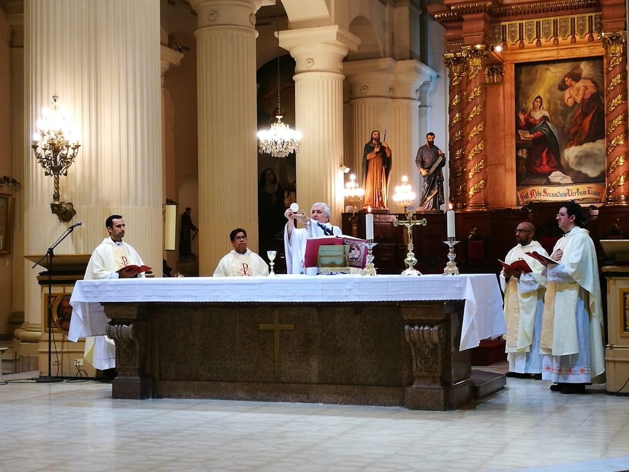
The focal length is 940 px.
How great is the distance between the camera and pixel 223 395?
838 centimetres

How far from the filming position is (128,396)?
27.9 feet

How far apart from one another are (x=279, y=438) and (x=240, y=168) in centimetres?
913

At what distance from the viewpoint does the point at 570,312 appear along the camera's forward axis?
349 inches

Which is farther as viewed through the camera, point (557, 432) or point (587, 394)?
point (587, 394)

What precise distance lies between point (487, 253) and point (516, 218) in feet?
2.98

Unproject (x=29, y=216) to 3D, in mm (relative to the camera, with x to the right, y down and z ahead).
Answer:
(-3159, -220, 10414)

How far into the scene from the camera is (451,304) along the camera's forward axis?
306 inches

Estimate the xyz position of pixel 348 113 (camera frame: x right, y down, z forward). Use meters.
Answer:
(0.83, -2.96, 22.77)

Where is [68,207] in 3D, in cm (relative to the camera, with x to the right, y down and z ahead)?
(-265, -31, 1013)

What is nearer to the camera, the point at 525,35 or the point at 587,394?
the point at 587,394

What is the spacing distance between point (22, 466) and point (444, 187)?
58.7ft

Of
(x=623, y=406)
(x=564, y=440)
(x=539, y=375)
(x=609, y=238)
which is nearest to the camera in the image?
(x=564, y=440)

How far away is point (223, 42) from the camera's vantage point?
1505 centimetres

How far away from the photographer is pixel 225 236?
49.3ft

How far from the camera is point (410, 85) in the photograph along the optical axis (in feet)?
74.3

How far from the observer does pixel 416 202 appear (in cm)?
2305

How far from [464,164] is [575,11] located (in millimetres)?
3719

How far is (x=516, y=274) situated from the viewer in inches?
389

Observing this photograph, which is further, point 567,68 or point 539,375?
point 567,68

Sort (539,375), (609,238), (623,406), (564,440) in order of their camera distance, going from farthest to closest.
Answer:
(609,238)
(539,375)
(623,406)
(564,440)

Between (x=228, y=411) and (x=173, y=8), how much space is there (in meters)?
15.0

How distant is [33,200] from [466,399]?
5287mm
